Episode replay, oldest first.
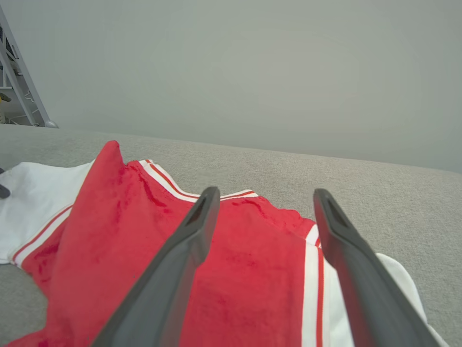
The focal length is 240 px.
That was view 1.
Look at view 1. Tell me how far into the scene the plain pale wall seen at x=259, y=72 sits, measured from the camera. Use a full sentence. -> The distance from the camera to the plain pale wall seen at x=259, y=72 is 49.3 centimetres.
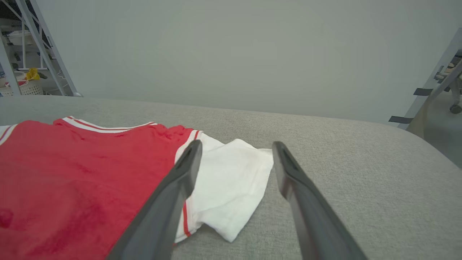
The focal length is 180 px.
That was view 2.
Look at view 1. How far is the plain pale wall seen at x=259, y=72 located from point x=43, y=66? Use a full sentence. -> Point x=43, y=66 lies at a distance from the plain pale wall seen at x=259, y=72 of about 57.9 centimetres.
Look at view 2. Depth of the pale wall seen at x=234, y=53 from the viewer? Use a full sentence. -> The camera sees the pale wall seen at x=234, y=53 at a depth of 49.9 centimetres.
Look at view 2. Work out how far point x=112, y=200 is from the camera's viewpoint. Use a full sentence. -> Seen from the camera, point x=112, y=200 lies at a depth of 17.3 centimetres.
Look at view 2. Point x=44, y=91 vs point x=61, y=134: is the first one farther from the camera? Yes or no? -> yes
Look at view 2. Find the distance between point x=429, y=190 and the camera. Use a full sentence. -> The distance from the camera to point x=429, y=190 is 21.4 centimetres.
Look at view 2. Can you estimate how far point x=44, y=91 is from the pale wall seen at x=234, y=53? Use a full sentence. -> The distance of the pale wall seen at x=234, y=53 from point x=44, y=91 is about 158.9 centimetres.
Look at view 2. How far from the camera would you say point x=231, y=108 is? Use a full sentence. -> In camera coordinates, point x=231, y=108 has a depth of 59.6 centimetres.
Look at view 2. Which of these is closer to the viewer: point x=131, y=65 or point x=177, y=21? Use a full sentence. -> Looking at point x=131, y=65 and point x=177, y=21, the camera sits closer to point x=177, y=21.
